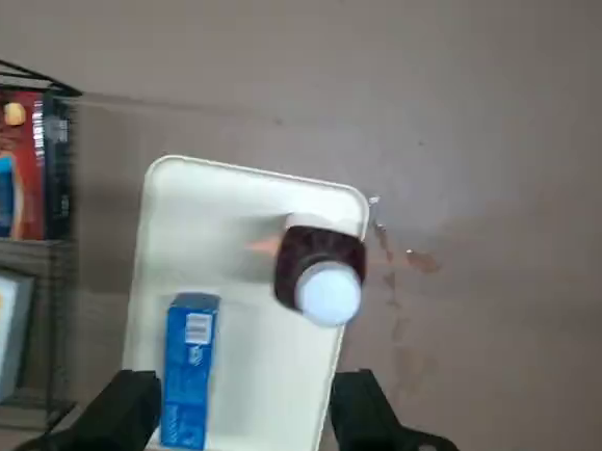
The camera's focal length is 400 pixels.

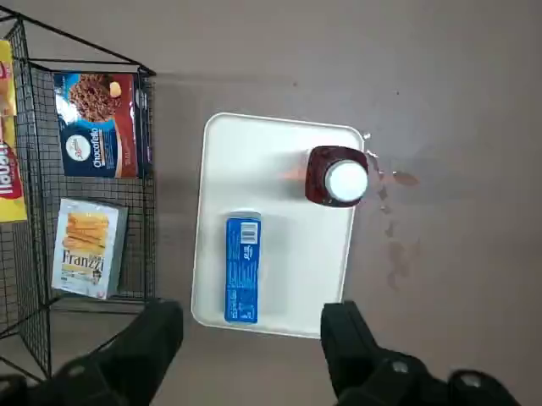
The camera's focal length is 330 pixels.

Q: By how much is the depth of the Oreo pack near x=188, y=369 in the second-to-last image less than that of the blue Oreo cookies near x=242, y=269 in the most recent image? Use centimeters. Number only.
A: 6.9
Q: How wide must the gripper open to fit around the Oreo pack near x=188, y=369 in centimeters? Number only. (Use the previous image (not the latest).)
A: 5.3
